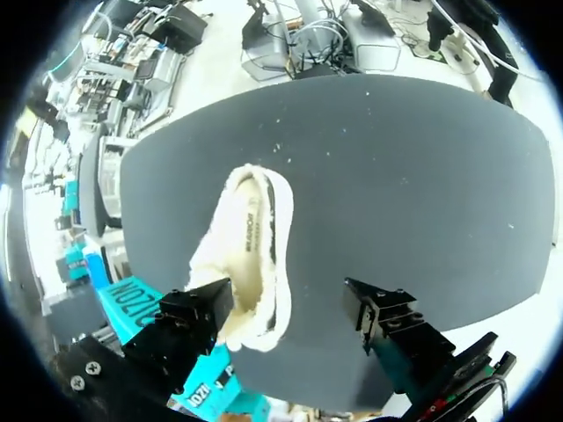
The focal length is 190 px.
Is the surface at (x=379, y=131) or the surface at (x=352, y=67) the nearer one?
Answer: surface at (x=379, y=131)
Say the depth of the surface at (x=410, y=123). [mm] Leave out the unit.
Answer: 171
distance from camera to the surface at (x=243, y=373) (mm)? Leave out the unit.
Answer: 316
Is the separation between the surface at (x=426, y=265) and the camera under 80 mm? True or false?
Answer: false
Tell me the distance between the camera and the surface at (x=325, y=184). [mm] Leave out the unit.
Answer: 216
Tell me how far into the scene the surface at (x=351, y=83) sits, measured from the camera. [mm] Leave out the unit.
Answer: 187
